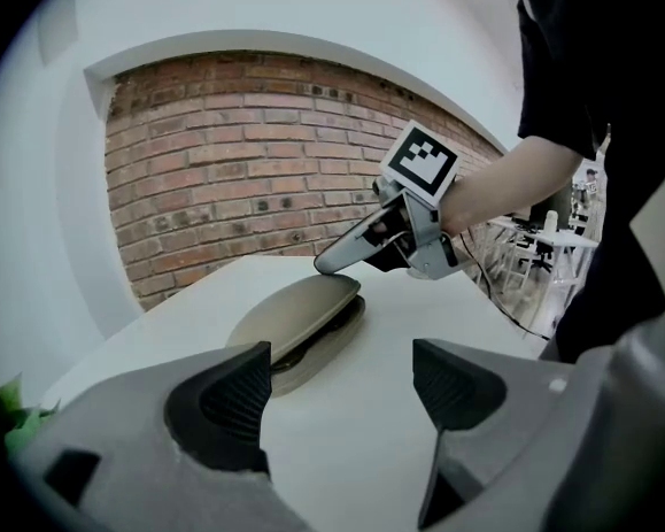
How far is point (488,156) away from point (495,226)? Use cm.
68.7 cm
How far is point (347,169) from where the picture was taken? Use cm.
60.1 cm
How far does the camera sit from point (275,396)? Use cm.
12.9 cm
Is it point (488,156) or point (356,129) that's closer to the camera?
Point (356,129)
In the actual world, point (347,169) is how far from point (356,129)? Use cm.
17.4 cm
